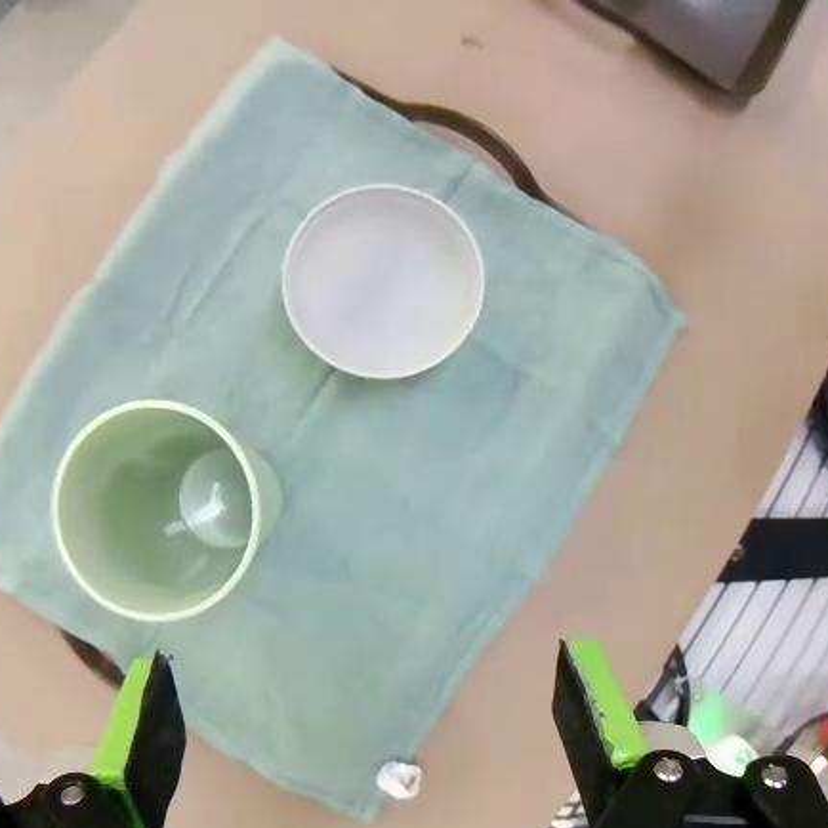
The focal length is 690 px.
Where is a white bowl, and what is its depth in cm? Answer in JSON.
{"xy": [384, 266], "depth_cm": 41.5}
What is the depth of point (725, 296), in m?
0.455
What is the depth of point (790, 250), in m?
0.460
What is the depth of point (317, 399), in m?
0.423
